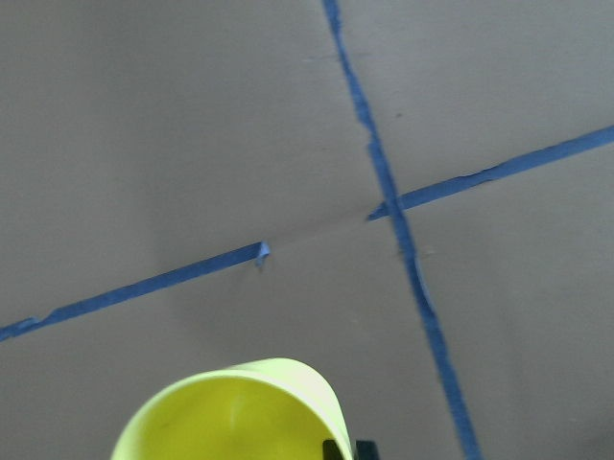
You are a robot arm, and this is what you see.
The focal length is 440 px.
direct distance the surface at (348, 114)–the surface at (196, 147)	4.4 inches
distance camera to the surface at (196, 147)	12.7 inches
camera-to-surface at (105, 188) distance	13.0 inches
